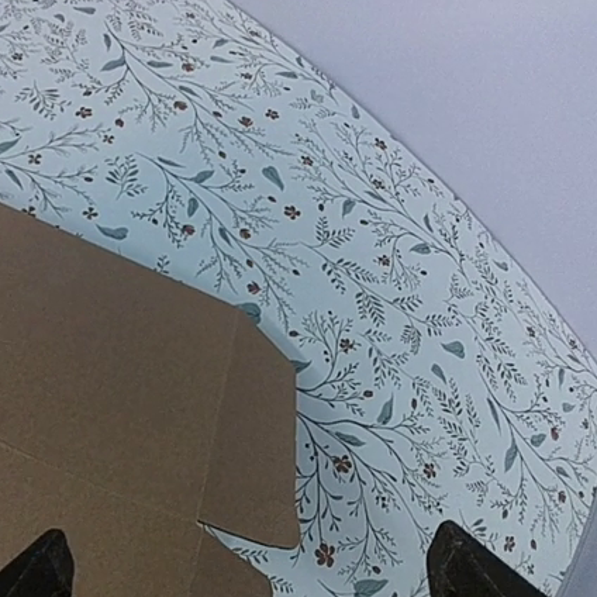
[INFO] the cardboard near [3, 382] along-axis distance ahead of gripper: 10 centimeters
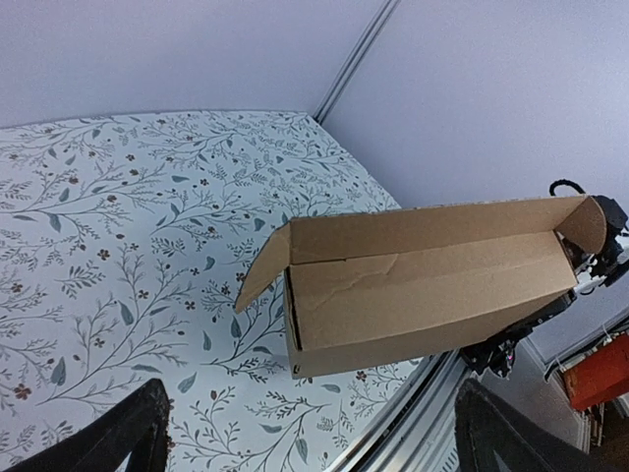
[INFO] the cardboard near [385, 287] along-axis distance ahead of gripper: 12 centimeters
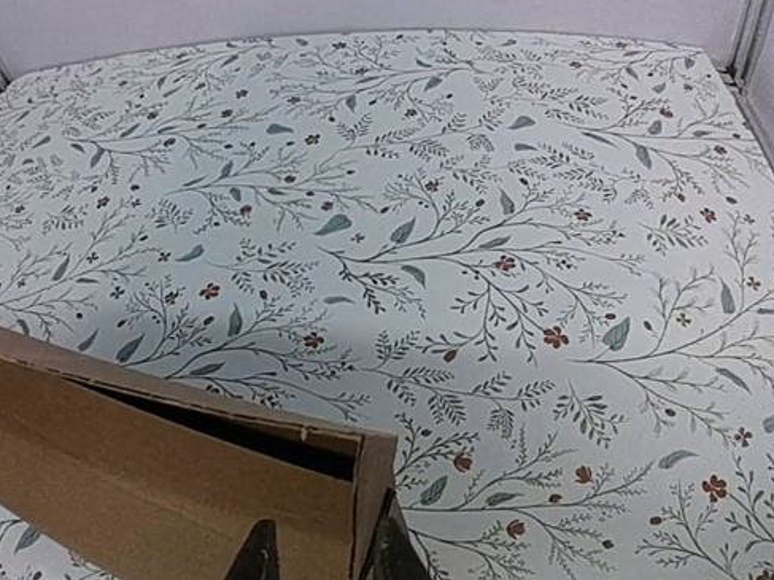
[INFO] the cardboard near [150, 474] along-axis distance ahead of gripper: 6 centimeters
